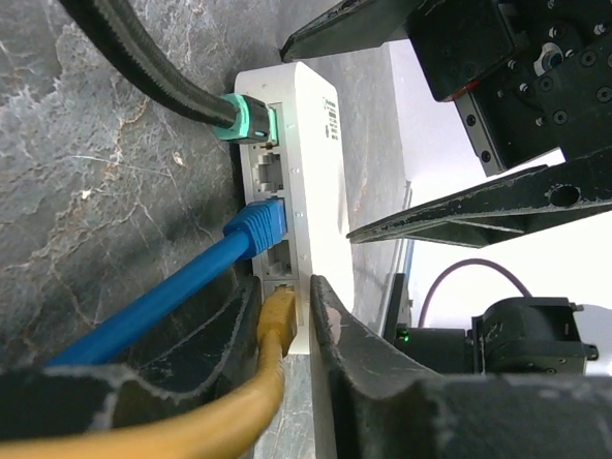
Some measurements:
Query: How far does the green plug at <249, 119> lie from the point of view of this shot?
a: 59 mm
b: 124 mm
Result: b
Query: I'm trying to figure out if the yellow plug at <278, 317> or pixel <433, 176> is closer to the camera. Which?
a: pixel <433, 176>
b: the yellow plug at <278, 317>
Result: b
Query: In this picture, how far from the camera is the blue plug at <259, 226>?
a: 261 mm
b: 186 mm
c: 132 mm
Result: c
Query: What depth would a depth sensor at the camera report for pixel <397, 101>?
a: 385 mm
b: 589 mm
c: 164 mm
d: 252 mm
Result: b
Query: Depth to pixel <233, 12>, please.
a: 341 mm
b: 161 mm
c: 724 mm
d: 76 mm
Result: b
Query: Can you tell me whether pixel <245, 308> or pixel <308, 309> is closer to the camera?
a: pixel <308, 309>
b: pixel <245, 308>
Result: b
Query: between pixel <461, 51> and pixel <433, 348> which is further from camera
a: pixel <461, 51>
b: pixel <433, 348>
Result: b
